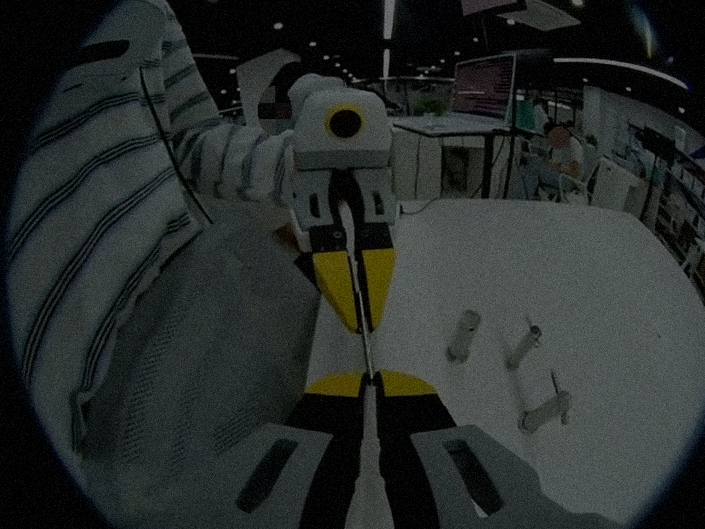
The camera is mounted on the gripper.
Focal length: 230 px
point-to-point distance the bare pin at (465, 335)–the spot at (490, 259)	0.200 m
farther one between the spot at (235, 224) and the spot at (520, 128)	The spot at (520, 128)
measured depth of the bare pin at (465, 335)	0.191 m
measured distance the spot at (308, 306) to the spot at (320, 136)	0.218 m
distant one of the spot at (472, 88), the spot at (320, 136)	The spot at (472, 88)
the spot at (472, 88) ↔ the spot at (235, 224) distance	0.806 m
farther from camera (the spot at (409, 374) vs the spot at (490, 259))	The spot at (490, 259)
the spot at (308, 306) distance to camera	0.304 m
